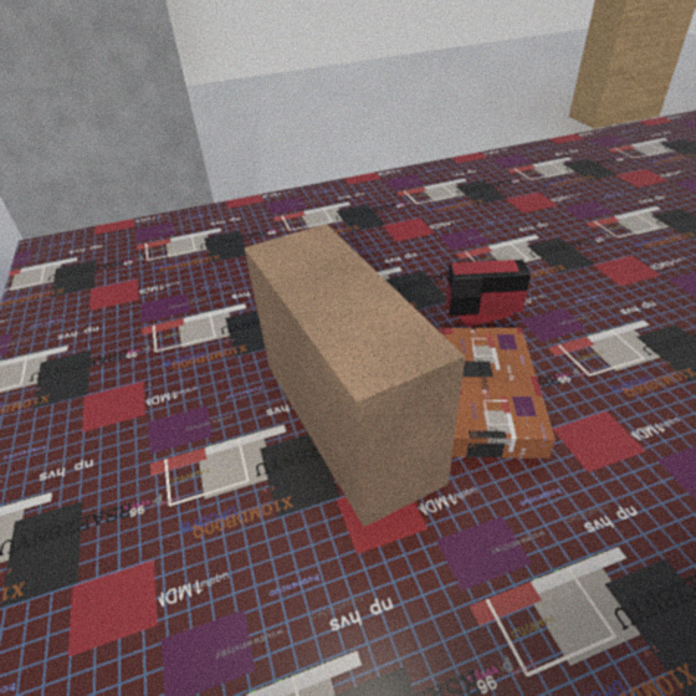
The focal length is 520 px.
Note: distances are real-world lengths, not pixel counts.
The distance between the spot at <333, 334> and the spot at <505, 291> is 9 inches.
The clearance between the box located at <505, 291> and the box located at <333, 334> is 4 inches.
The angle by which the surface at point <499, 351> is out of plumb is 90°.
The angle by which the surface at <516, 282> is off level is 90°.
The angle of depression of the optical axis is 42°.
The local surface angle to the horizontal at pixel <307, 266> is 0°.
